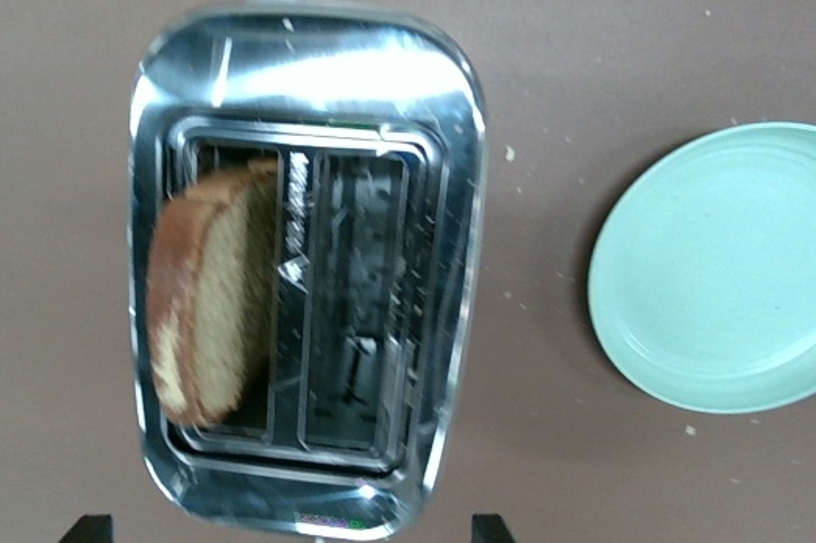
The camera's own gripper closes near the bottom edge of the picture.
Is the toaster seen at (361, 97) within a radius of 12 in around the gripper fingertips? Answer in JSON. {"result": true}
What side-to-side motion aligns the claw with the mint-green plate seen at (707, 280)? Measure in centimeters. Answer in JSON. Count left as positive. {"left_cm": -27.0}
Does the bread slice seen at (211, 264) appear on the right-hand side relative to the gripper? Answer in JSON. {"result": false}
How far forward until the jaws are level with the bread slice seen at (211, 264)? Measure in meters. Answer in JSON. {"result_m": 0.078}
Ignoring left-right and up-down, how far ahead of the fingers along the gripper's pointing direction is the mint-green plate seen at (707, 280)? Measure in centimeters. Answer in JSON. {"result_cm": 25.8}
